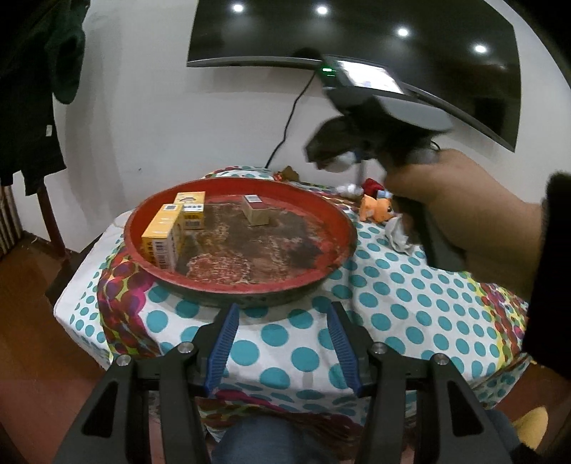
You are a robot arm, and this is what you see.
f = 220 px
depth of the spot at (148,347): 8 in
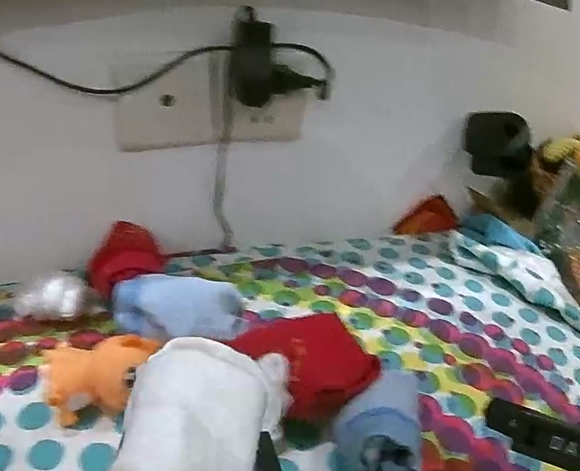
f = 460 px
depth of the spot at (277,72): 15 in
